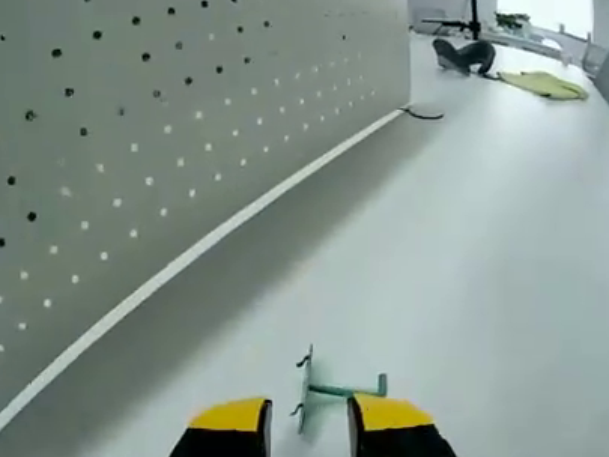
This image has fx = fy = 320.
Of the small green hook assembly at (336, 393) and the smooth white tabletop at (490, 257), the one sitting further away is the smooth white tabletop.
Of the spot at (367, 182) and the spot at (301, 391), the camera is closer to the spot at (301, 391).
Seen from the camera, the white perforated panel at (115, 107) lies at a depth of 154 millimetres.
The distance from the camera to the spot at (39, 191) is 133 millimetres.
Seen from the camera, the spot at (302, 292) lies at a depth of 198 millimetres.
The estimated distance from the smooth white tabletop at (490, 257) to the small green hook assembly at (336, 393) is 142 millimetres.
The straight-line distance between the spot at (367, 182) and the spot at (301, 391) is 199 millimetres.
Behind the spot at (112, 450), at a greater camera distance, sits the spot at (193, 184), by 98 millimetres.
